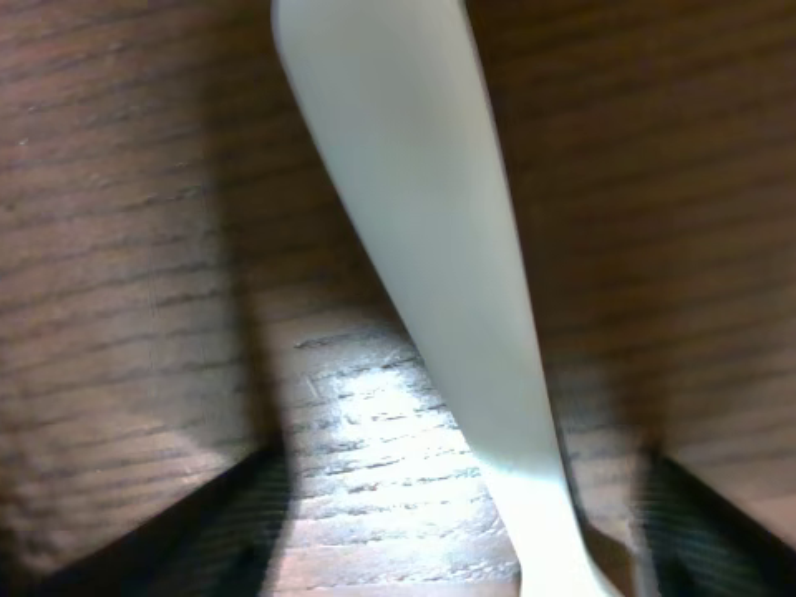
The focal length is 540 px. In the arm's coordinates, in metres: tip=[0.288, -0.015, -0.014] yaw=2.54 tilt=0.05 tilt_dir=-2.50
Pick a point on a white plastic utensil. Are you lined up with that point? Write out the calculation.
White plastic utensil: at (378, 55)
Going straight down, the gripper lands at: (459, 483)
Gap right in the picture: about -0.010 m
Gap up in the picture: about 0.072 m
Picture right, in the arm's axes = (cos(yaw), sin(yaw)) = (cos(2.54), sin(2.54)) = (-0.824, 0.566)
Picture up, in the arm's axes = (-sin(yaw), cos(yaw)) = (-0.566, -0.824)
Move = gap right * picture right + gap up * picture up = -0.010 * (-0.824, 0.566) + 0.072 * (-0.566, -0.824) = (-0.033, -0.065) m
Goal = tip + move = (0.288, -0.015) + (-0.033, -0.065) = (0.255, -0.080) m
Length of the move = sqrt((-0.033)^2 + (-0.065)^2) = 0.073 m
Lined up (within 0.02 m)? 0.073 >= 0.02, so no
